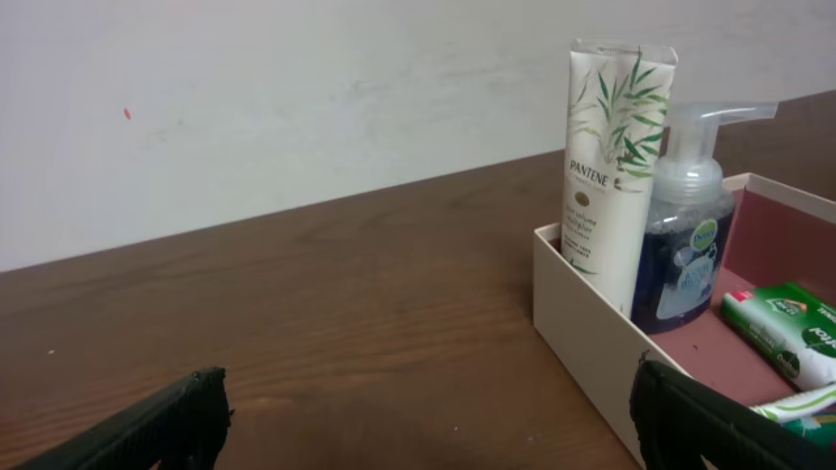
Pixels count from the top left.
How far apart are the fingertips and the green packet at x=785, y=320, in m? about 0.307 meters
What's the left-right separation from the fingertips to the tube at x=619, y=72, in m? right: 0.103 meters
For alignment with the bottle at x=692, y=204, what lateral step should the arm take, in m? right: 0.176 meters
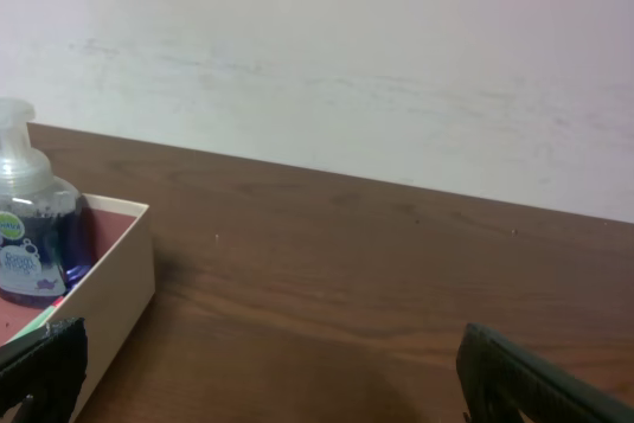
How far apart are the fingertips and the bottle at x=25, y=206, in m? about 0.247 meters
